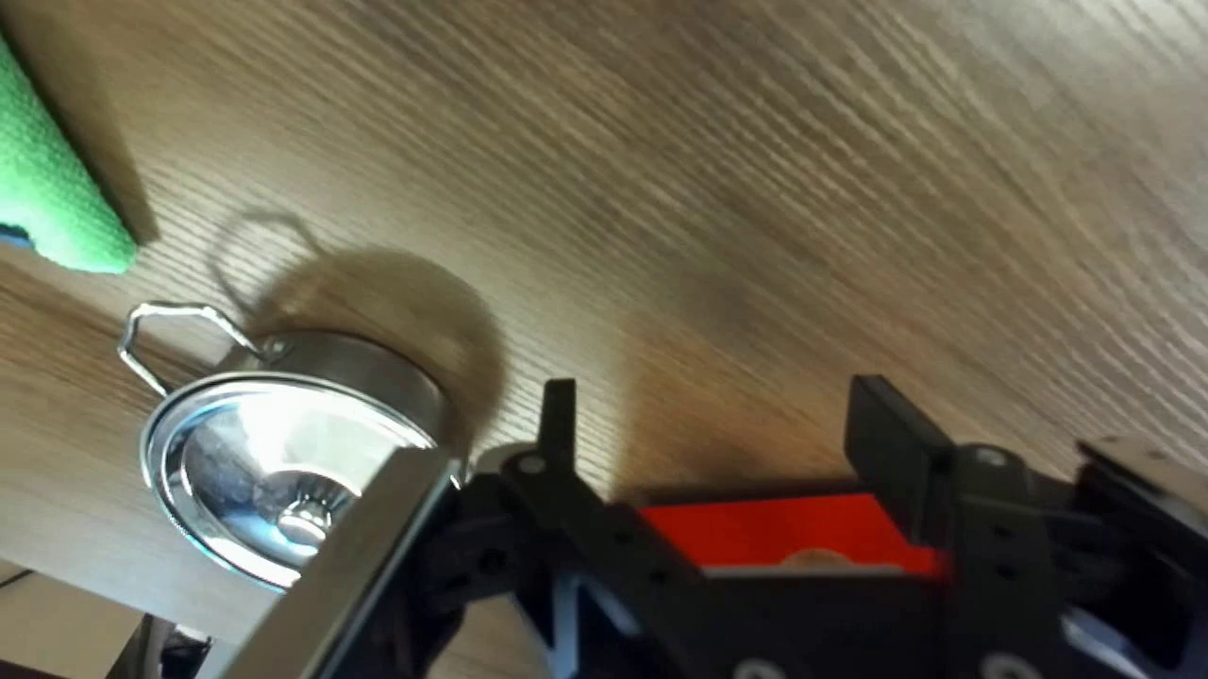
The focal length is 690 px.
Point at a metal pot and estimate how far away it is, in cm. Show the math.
Pixel: (275, 435)
Opposite edges: (156, 496), (338, 333)
Span in pixels = √((338 − 156)² + (496 − 333)²) = 244 px
Physical span ≈ 7.6 cm
Depth = focal length × physical span ÷ span in pixels = 690 × 7.6 ÷ 244 = 21.5 cm
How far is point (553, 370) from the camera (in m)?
0.22
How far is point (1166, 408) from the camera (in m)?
0.21
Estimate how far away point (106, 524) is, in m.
0.28
